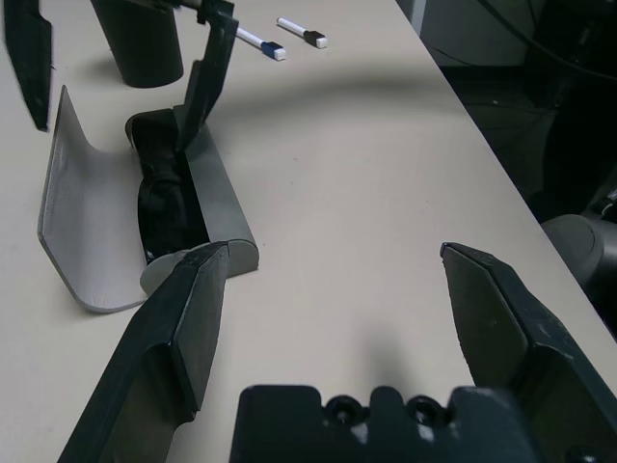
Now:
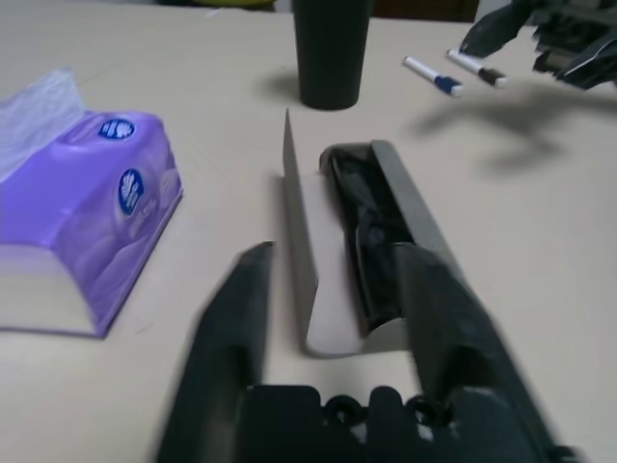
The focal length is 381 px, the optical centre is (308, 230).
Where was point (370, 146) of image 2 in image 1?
[172, 111]
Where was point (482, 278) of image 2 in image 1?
[276, 213]
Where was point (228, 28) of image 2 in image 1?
[52, 15]
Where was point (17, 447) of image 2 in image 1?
out of view
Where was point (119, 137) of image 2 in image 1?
out of view
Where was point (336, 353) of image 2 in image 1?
[123, 305]
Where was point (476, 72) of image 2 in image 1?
[301, 35]
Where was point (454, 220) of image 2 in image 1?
[259, 168]
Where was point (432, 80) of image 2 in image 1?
[258, 46]
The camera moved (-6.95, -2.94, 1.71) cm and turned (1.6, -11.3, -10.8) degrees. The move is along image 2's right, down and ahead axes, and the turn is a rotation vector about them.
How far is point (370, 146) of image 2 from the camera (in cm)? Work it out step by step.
In image 1: (172, 111)
Lens distortion: small
With the camera's turn undone = (172, 111) rotated by (-1.6, 11.3, 10.8) degrees = (275, 112)
Parallax in x = 275 - 370 = -95 px
Pixels from centre = 275 - 308 = -33 px
Depth = (focal length * move right - pixels from centre * move ahead) / parallax = (381 * (-6.95) - (-33) * 1.71) / (-95) = (-2647.95 - (-56.43)) / (-95) = -2591.52 / (-95) = 27.3 cm
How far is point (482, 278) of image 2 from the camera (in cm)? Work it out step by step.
In image 1: (276, 213)
Lens distortion: small
With the camera's turn undone = (276, 213) rotated by (-1.6, 11.3, 10.8) degrees = (354, 225)
Parallax in x = 354 - 482 = -128 px
Pixels from centre = 354 - 308 = 46 px
Depth = (focal length * move right - pixels from centre * move ahead) / parallax = (381 * (-6.95) - 46 * 1.71) / (-128) = (-2647.95 - 78.66) / (-128) = -2726.61 / (-128) = 21.3 cm
